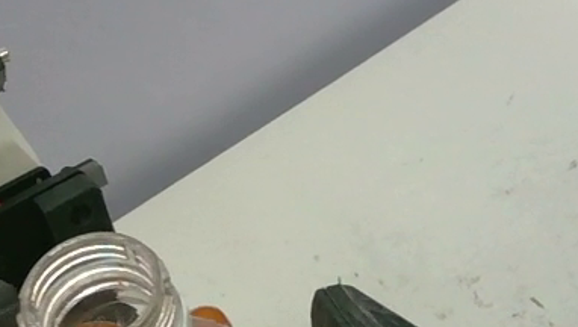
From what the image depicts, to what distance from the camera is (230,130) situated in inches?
33.72

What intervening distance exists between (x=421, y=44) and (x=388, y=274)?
0.353 metres

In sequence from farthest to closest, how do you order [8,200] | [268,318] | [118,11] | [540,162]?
[118,11] > [540,162] > [268,318] > [8,200]

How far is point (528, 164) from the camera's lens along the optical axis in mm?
654

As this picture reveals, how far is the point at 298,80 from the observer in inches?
34.55

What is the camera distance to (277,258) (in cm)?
65.6

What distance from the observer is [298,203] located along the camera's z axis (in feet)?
2.312

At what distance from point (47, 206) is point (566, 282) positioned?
453 mm

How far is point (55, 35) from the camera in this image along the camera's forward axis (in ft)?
2.242

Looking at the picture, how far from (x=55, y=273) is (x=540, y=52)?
2.383 feet

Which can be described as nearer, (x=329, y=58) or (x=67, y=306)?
(x=67, y=306)

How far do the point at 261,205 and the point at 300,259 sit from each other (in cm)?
9.7

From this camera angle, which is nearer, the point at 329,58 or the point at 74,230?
the point at 74,230

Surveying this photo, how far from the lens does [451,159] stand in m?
0.688

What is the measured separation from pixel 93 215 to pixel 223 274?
0.446 metres

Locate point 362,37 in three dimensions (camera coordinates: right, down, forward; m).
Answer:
(0.091, -0.163, 0.898)

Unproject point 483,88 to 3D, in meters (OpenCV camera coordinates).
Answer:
(0.203, -0.078, 0.753)

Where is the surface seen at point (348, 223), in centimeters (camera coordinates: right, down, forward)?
(5.6, 6.0, 66.2)

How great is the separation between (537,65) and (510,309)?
0.315m

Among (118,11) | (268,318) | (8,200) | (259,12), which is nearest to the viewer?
(8,200)

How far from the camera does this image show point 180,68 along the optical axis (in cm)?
78.0

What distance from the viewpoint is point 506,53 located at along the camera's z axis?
2.578 feet
